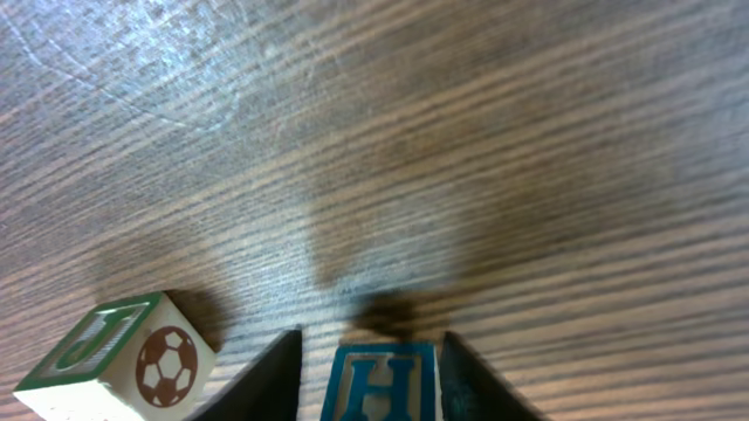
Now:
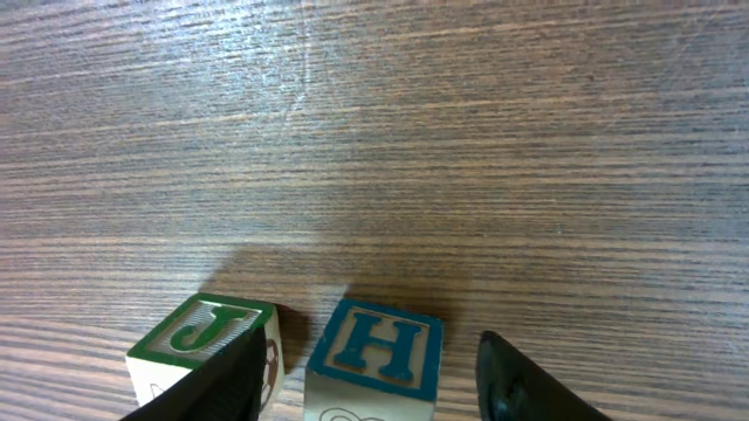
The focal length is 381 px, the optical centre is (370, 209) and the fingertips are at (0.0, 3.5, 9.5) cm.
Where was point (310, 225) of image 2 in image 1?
[141, 201]
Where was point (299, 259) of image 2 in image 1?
[154, 240]
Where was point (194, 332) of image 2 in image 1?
[82, 346]
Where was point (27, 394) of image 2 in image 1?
out of view
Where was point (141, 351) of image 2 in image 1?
[31, 382]
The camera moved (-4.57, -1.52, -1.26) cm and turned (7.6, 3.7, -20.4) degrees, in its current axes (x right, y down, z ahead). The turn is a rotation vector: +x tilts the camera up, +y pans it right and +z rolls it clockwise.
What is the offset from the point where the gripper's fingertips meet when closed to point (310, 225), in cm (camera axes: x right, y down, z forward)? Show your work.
Match in image 1: (141, 201)
Lens distortion: small
Without the rotation = (141, 201) rotated by (-7.6, -3.7, 20.4) degrees = (118, 165)
Disparity in x = 118 - 310 = -192 px
Pixels from centre = 118 - 370 = -252 px
Depth = (focal length * move right - pixels from centre * move ahead) / disparity = (381 * (-4.57) - (-252) * (-1.26)) / (-192) = (-1741.17 - 317.52) / (-192) = -2058.69 / (-192) = 10.7 cm
Right of the camera = (x - centre x) * depth / focal length = (310 - 370) * 10.7 / 381 = -1.7 cm
Down from the camera = (y - centre y) * depth / focal length = (225 - 209) * 10.7 / 381 = 0.4 cm
From the fingertips = (right, down, depth) - fingertips = (-1.7, 0.4, 10.7) - (0.0, 3.5, 9.5) = (-1.7, -3.1, 1.2) cm
Between the fingers? no
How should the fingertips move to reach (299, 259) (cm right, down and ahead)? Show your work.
Match in image 1: (154, 240)
Lens distortion: small
Without the rotation = (154, 240) rotated by (-7.6, -3.7, 20.4) degrees = (113, 207)
Disparity in x = 113 - 299 = -186 px
Pixels from centre = 113 - 370 = -257 px
Depth = (focal length * move right - pixels from centre * move ahead) / disparity = (381 * (-4.57) - (-257) * (-1.26)) / (-186) = (-1741.17 - 323.82) / (-186) = -2064.99 / (-186) = 11.1 cm
Right of the camera = (x - centre x) * depth / focal length = (299 - 370) * 11.1 / 381 = -2.1 cm
Down from the camera = (y - centre y) * depth / focal length = (259 - 209) * 11.1 / 381 = 1.5 cm
From the fingertips = (right, down, depth) - fingertips = (-2.1, 1.5, 11.1) - (0.0, 3.5, 9.5) = (-2.1, -2.0, 1.6) cm
Between the fingers? no
